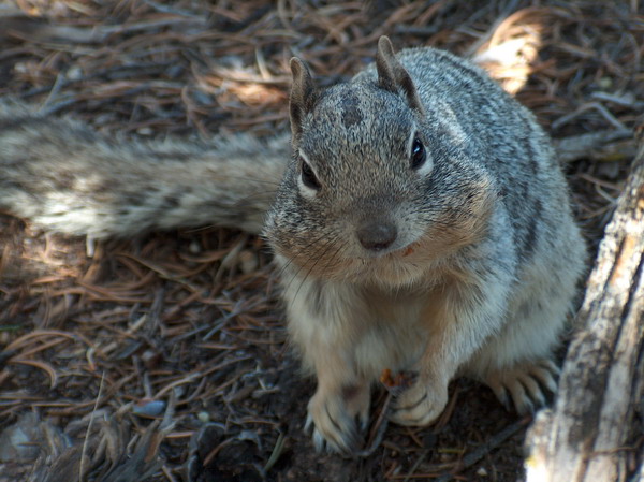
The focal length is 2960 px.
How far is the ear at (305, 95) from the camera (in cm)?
103.4
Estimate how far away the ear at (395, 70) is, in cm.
103.4
